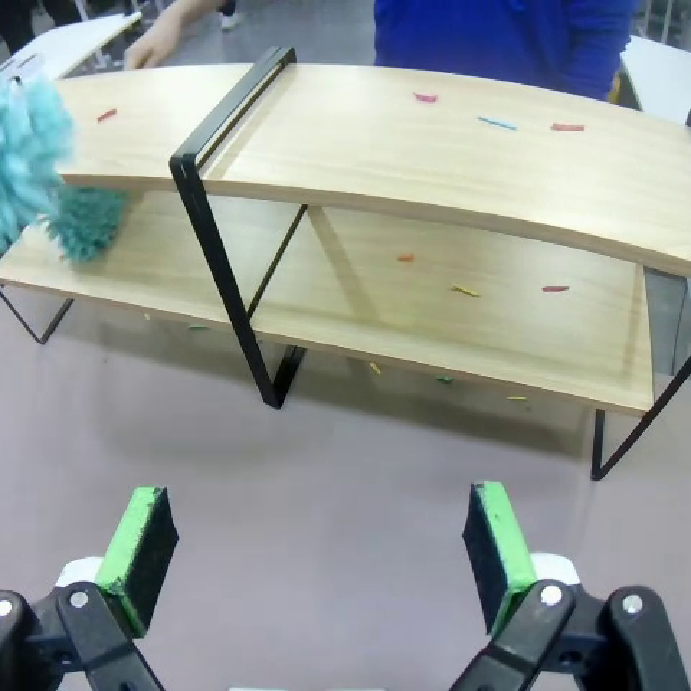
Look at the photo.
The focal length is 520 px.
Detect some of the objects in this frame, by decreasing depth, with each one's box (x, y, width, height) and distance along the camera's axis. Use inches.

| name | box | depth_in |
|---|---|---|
| white table | [0, 12, 141, 67] | 63.5 |
| teal microfiber duster | [48, 187, 80, 75] | 22.3 |

